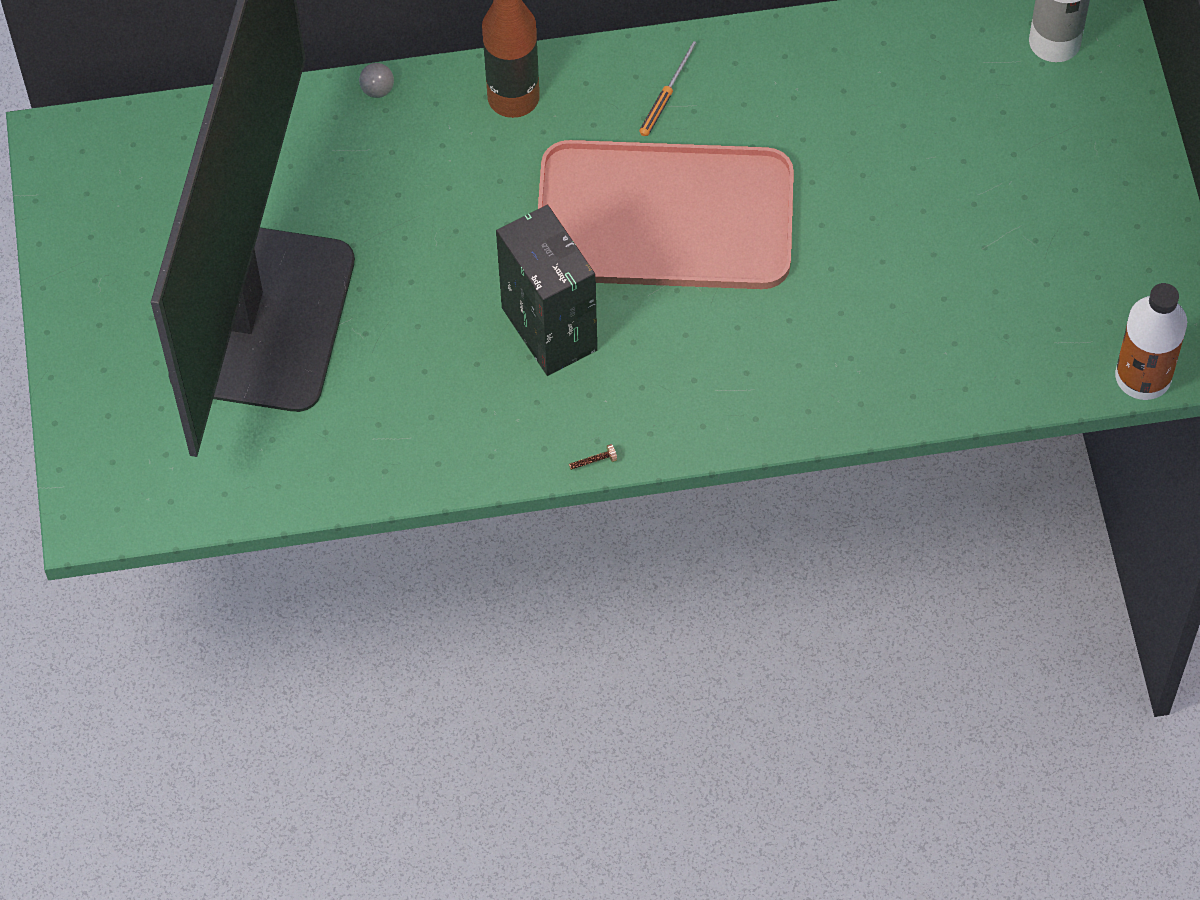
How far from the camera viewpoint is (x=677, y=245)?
3.747m

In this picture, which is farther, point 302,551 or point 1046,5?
point 302,551

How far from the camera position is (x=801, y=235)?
3.755 metres

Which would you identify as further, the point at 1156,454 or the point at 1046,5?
the point at 1156,454

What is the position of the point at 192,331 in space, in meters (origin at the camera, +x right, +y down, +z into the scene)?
(-0.407, -0.118, 3.357)

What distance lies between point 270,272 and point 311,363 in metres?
0.127

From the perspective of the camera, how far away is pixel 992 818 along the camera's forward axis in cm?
432.4

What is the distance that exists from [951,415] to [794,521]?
2.964ft

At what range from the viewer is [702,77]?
12.654 feet

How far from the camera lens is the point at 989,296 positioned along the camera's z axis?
146.23 inches

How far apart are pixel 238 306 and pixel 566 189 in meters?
0.405

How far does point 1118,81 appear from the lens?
12.621 ft

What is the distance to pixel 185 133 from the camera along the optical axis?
150.78 inches

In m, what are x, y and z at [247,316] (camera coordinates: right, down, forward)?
(-0.383, -0.145, 3.658)

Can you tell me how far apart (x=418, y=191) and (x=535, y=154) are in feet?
0.460

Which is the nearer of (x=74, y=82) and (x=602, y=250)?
(x=602, y=250)

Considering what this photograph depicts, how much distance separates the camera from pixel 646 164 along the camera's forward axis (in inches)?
149.54
